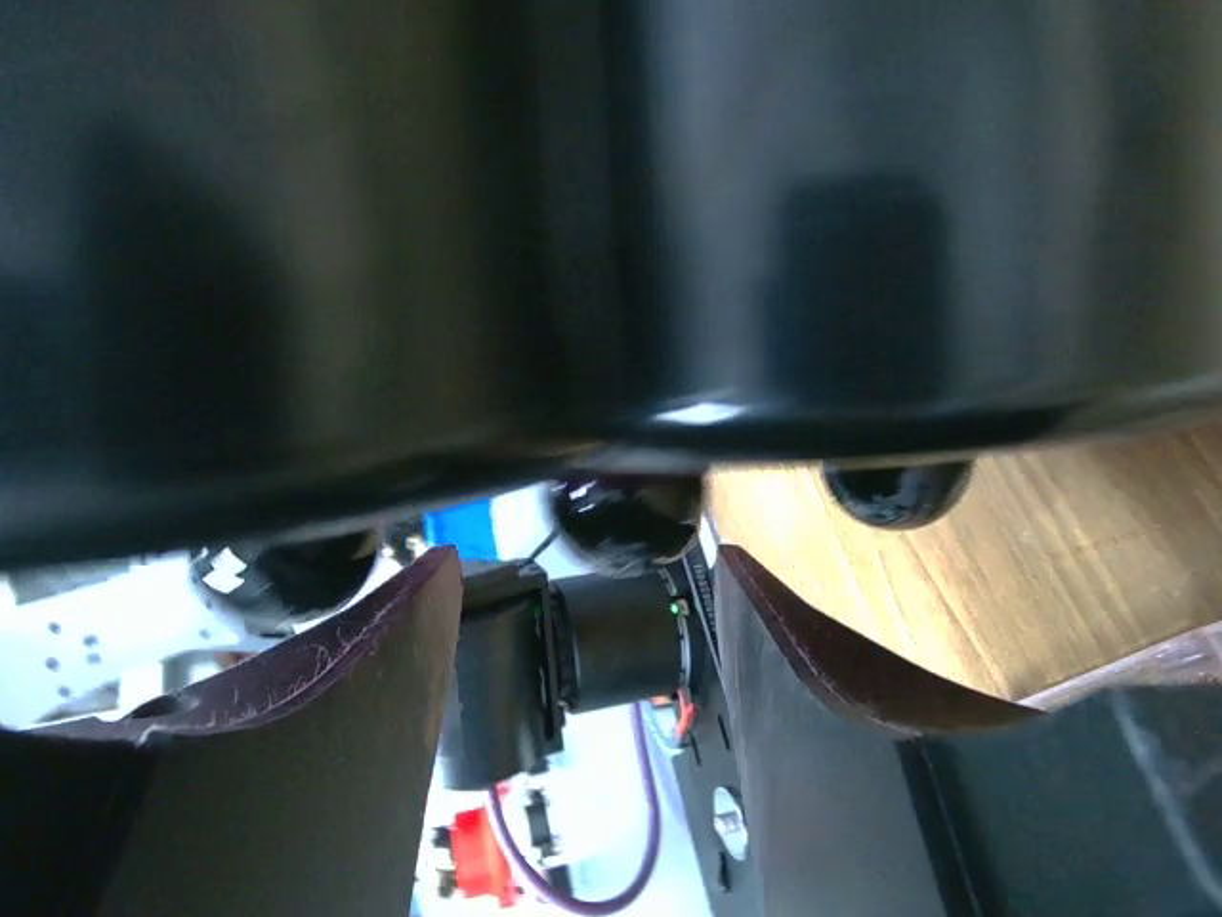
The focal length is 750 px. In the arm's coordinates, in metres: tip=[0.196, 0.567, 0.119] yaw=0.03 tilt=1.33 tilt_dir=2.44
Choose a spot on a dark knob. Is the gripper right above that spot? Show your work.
Dark knob: at (621, 520)
Going straight down, the gripper lands at: (978, 518)
Gap right in the image: about 0.014 m, ignoring height (the point only appears left of the landing spot because of the viewpoint)
Gap up in the image: about 0.012 m
Image right, in the arm's axes = (cos(yaw), sin(yaw)) = (cos(0.03), sin(0.03)) = (1.000, 0.030)
Image up, in the arm's axes = (-sin(yaw), cos(yaw)) = (-0.030, 1.000)
Move = gap right * image right + gap up * image up = 0.014 * (1.000, 0.030) + 0.012 * (-0.030, 1.000) = (0.014, 0.012) m
Goal = tip + move = (0.196, 0.567) + (0.014, 0.012) = (0.210, 0.579) m
Distance to move = sqrt(0.014^2 + 0.012^2) = 0.018 m
Lined up (within 0.02 m)? 0.018 < 0.02, so yes
